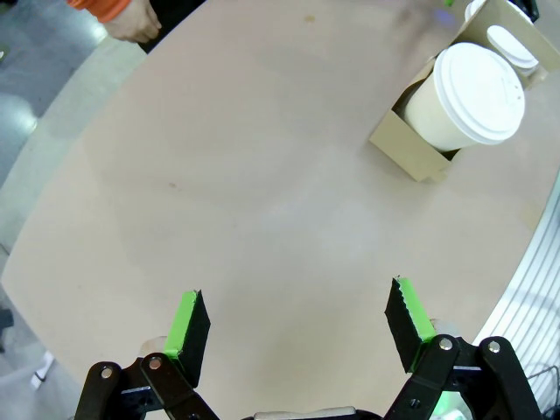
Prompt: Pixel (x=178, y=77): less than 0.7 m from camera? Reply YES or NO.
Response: YES

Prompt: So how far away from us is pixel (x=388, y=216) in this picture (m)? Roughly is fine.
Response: 0.37 m

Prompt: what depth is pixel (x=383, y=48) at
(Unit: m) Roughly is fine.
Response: 0.39 m

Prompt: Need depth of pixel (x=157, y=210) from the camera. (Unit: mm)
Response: 380 mm

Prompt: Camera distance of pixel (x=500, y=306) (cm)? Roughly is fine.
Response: 48 cm

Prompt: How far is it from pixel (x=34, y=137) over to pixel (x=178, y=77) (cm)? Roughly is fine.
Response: 166 cm

